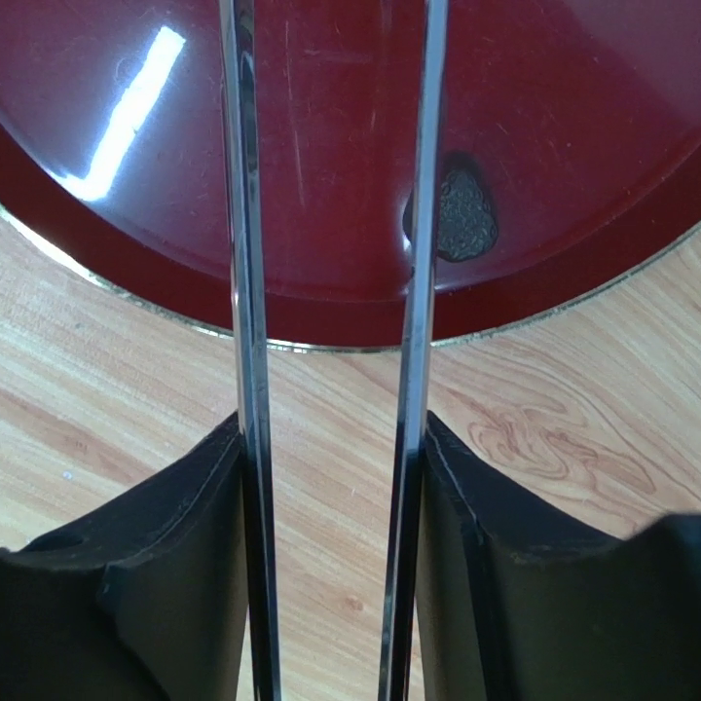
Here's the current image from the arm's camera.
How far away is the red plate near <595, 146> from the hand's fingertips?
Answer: About 129 mm
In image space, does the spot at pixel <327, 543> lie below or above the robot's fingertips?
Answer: Below
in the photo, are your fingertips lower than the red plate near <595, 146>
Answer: Yes
